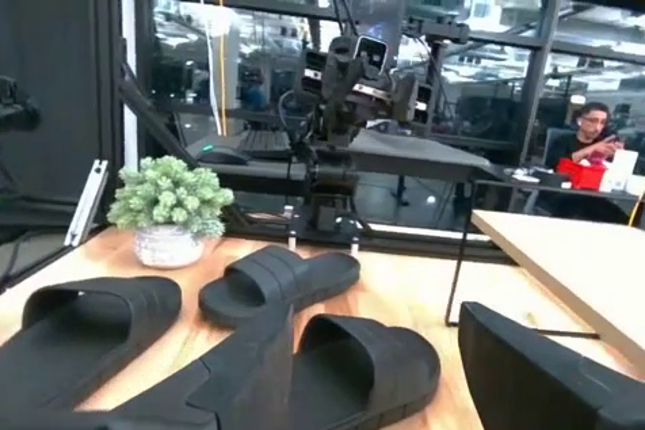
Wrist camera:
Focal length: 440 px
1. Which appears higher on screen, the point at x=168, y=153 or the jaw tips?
The point at x=168, y=153
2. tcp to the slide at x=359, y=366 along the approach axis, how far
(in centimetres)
22.2 cm
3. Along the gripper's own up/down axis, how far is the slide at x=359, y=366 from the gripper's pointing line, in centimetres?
Down by 17.5 cm
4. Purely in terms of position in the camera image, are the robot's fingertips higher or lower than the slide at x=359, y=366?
Higher
